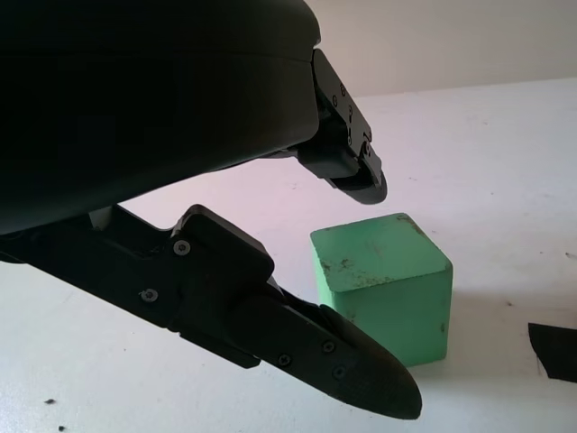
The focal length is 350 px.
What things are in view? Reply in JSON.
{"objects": ["black robot gripper", "green block", "flat black piece at the right edge", "white surface"]}

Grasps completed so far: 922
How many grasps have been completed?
So far, 922 grasps have been completed.

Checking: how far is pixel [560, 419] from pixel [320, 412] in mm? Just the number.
89

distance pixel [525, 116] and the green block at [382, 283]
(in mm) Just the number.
332

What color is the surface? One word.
White

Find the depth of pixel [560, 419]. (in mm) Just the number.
131

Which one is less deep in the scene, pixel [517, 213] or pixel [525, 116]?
pixel [517, 213]

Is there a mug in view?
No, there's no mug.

